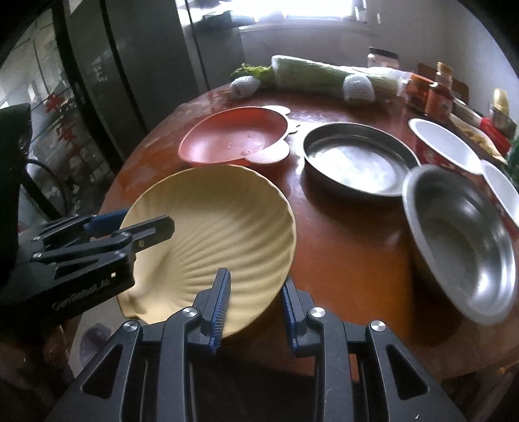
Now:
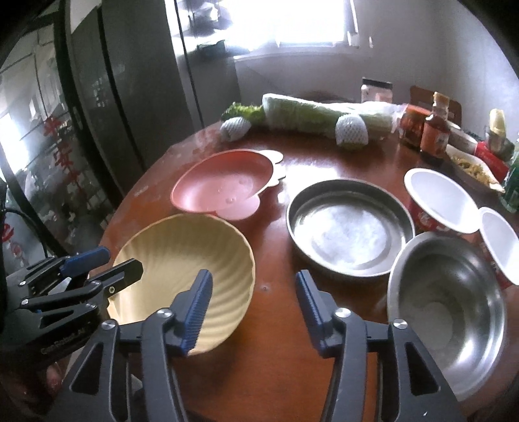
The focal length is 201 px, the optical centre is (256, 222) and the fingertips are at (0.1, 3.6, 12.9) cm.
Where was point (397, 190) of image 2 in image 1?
[402, 139]
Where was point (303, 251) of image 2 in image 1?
[318, 170]
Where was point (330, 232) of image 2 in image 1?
[341, 165]
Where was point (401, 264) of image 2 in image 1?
[412, 192]
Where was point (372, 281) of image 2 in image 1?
[384, 204]
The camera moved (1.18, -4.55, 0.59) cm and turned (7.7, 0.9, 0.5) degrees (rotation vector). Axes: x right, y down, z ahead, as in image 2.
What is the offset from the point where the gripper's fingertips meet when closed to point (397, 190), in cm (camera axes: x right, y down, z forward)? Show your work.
Match in image 1: (402, 139)
Lens distortion: too large to triangulate
Depth by eye ≈ 23.8 cm
Right of the camera ≈ 20.6 cm
Down from the camera ≈ -4.7 cm
From the fingertips = (right, down, depth) - fingertips = (20.6, -4.7, 23.8) - (0.1, 3.6, 12.9) = (20.5, -8.3, 10.9) cm
If I closed now, would that point be between the fingertips? no
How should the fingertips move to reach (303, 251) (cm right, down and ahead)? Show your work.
Match in image 1: (318, 170)
Lens distortion: small
With the camera's turn undone = (318, 170) rotated by (-7.7, -0.9, -0.5) degrees = (313, 198)
Shift in y = 198 - 251 = -53 px
Pixels from centre = 198 - 222 = -24 px
Depth = (focal length × move down - pixels from centre × move ahead) / shift = (201 × (-4.55) - (-24) × 0.59) / (-53) = (-914.55 - (-14.16)) / (-53) = -900.39 / (-53) = 17.0 cm
Right of the camera = (x - centre x) × depth / focal length = (303 - 256) × 17.0 / 201 = 4.0 cm
Down from the camera = (y - centre y) × depth / focal length = (251 - 222) × 17.0 / 201 = 2.5 cm
From the fingertips = (right, down, depth) - fingertips = (4.0, 2.5, 17.0) - (0.1, 3.6, 12.9) = (3.9, -1.1, 4.1) cm
If I closed now, would that point be between the fingertips? no
